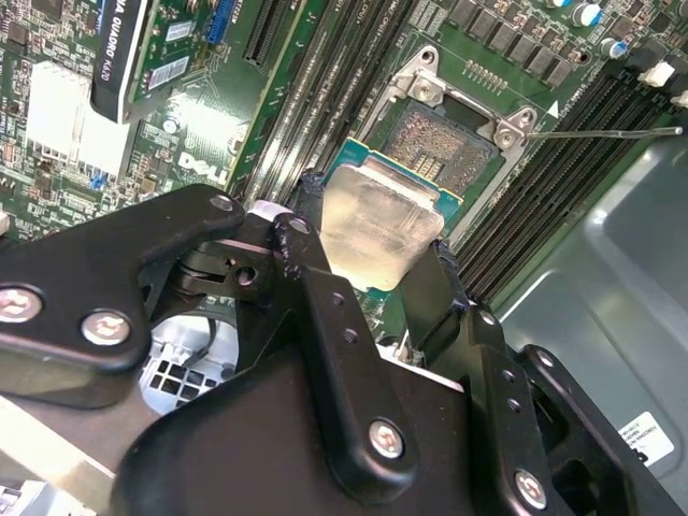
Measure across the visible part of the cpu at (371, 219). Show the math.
True size ≈ 4.2 cm
Edges: (323, 190), (423, 251)
Size in the image = sqrt((423 - 323)^2 + (251 - 190)^2) = 117 px
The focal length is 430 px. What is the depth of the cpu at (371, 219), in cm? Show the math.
Depth = focal length * true size / size in the image = 430 * 4.2 / 117 = 15.4 cm
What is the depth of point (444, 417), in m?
0.081
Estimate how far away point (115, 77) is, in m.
0.129
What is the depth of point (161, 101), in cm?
16.4
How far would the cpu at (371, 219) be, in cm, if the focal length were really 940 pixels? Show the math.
Depth = focal length * true size / size in the image = 940 * 4.2 / 117 = 33.7 cm
